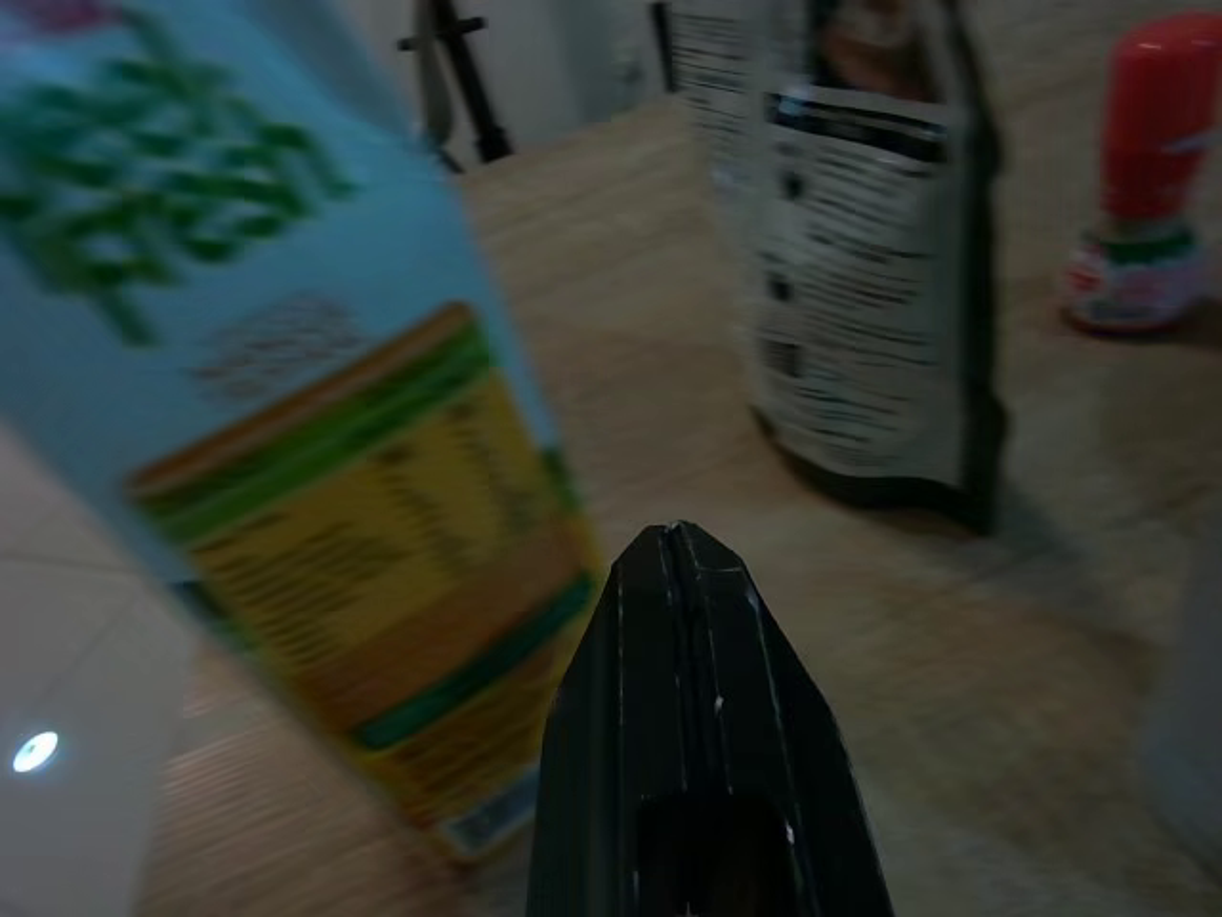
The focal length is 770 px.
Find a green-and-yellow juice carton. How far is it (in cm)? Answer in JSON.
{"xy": [287, 440], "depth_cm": 10.3}
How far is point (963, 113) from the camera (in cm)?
14.5
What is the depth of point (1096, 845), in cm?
16.1
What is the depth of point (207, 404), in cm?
9.7
